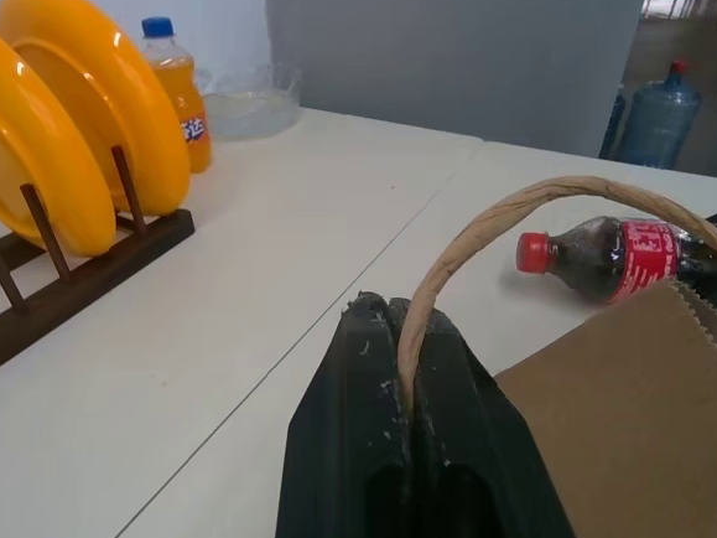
Am I right that the point at (x=242, y=309) is closer to the camera than the point at (x=120, y=460), or not? no
Now determine: the point at (x=102, y=257) or the point at (x=170, y=68), which is farther from the camera? The point at (x=170, y=68) lies farther out.
Tell me which of the point at (x=357, y=310) and the point at (x=310, y=279) is more distant from the lens. That would be the point at (x=310, y=279).
i need the depth for the point at (x=325, y=260) The point at (x=325, y=260) sits about 412 mm away.
how far between the point at (x=310, y=279) and the point at (x=242, y=309) Just about 60 mm.
